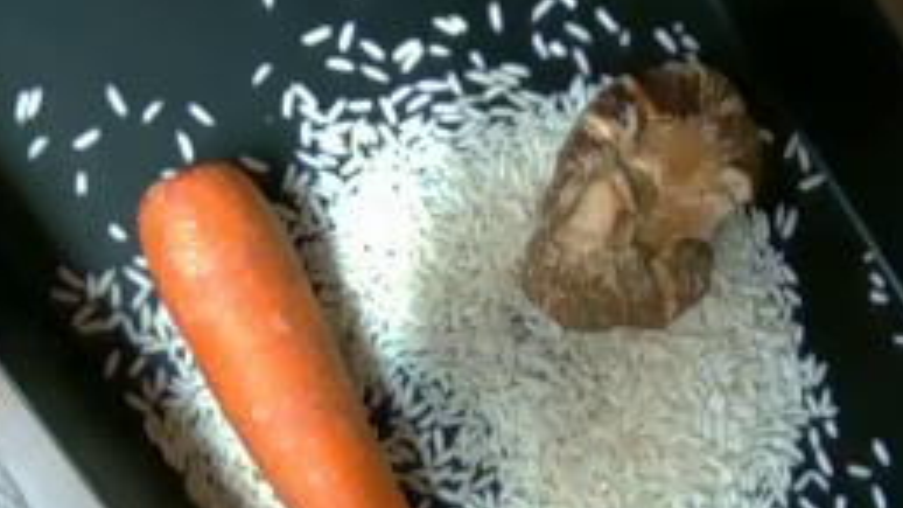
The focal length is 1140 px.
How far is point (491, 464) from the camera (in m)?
0.26
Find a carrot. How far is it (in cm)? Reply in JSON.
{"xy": [222, 254], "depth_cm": 22.5}
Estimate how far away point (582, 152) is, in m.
0.24
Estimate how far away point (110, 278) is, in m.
0.25
